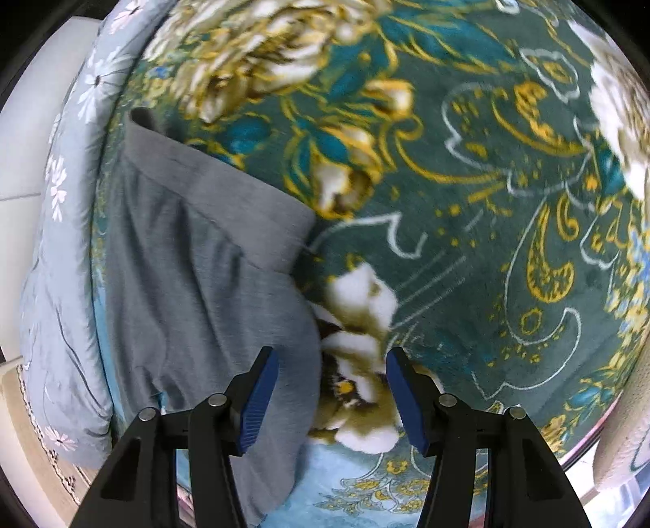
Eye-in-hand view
Pixel <363, 124> is how far from the camera?
=> The depth is 5.3 inches.
Tell me: pixel <382, 144> or pixel <252, 102>, which is nearer the camera?
=> Pixel <382, 144>, it seems.
Pixel <382, 144> is how far from pixel <363, 124>?
=> 0.8 inches
Say the depth of pixel <293, 91>.
=> Approximately 5.7 inches.
Camera distance of pixel <275, 89>?
=> It's about 5.9 inches away.
Find the distance between pixel <345, 259> and the camera.
=> Depth: 6.3 inches.
Camera distance of pixel <412, 228>?
=> Approximately 5.5 inches.
Between pixel <293, 91> and pixel <412, 228>, what's the distance?
=> It's about 5.3 inches.
